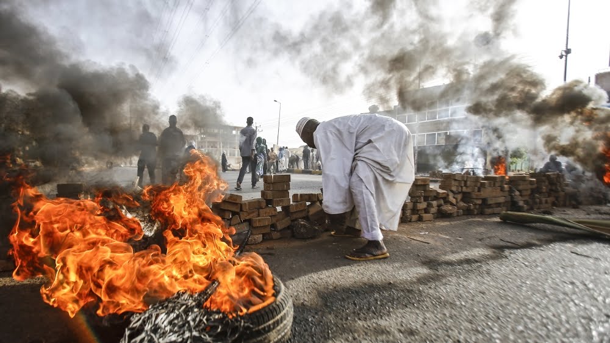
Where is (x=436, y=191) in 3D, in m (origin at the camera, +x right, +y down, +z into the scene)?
(2.49, 0.39, 5.49)

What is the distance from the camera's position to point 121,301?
5.63 ft

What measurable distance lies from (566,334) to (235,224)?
119 inches

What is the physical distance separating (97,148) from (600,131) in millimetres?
13277

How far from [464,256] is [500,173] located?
14.7 metres

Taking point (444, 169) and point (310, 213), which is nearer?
point (310, 213)

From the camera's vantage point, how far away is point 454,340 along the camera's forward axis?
1737mm

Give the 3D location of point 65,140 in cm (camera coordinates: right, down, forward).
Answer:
(-340, -44, 412)

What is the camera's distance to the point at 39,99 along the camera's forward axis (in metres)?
4.04

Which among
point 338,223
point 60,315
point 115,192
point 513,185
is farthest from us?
point 513,185

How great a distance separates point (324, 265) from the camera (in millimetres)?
3010

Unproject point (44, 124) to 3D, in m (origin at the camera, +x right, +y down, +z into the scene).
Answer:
(-3.59, -0.65, 3.99)

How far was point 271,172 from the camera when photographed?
2256cm

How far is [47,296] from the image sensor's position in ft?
6.53

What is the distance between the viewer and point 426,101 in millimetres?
15625

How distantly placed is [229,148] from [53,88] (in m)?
5.47

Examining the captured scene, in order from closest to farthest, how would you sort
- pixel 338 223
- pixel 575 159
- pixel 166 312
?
pixel 166 312 < pixel 338 223 < pixel 575 159

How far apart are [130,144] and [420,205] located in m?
5.24

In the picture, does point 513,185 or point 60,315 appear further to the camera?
point 513,185

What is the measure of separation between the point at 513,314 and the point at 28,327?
10.5ft

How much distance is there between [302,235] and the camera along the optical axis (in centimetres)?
398

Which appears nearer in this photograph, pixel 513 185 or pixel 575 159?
pixel 513 185

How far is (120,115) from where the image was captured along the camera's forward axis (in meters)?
4.98
